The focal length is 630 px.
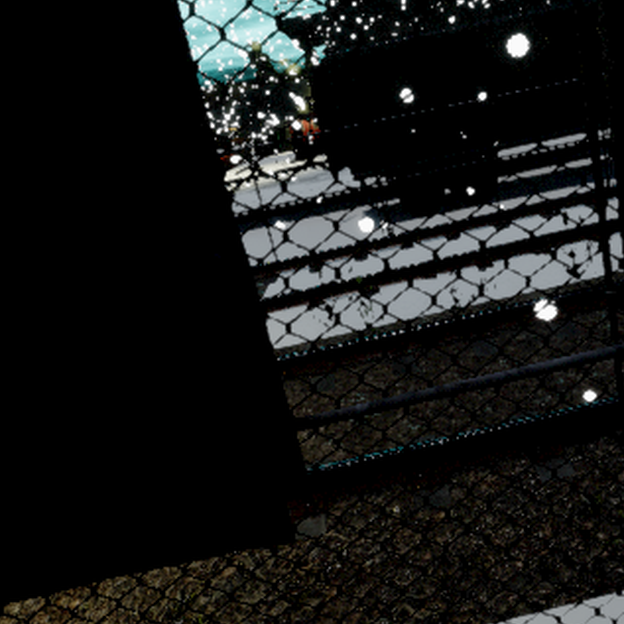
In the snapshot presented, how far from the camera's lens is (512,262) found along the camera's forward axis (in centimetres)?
767

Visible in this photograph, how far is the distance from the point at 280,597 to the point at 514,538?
1.28 m

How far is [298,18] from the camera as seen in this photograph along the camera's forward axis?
1463 inches

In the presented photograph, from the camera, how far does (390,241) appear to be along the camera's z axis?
10022mm

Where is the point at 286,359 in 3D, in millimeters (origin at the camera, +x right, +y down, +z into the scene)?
(-196, 431, 6009)

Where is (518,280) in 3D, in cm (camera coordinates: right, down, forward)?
(249, -38, 723)

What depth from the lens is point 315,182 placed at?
2523 centimetres

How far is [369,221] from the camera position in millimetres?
5628

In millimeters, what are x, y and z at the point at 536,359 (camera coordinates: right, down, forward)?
(1903, 398, 5086)

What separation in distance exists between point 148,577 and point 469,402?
7.95ft

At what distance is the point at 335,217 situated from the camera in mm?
17290

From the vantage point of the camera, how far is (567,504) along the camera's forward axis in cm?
337

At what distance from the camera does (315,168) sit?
31367 mm

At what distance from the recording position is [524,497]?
3516 millimetres
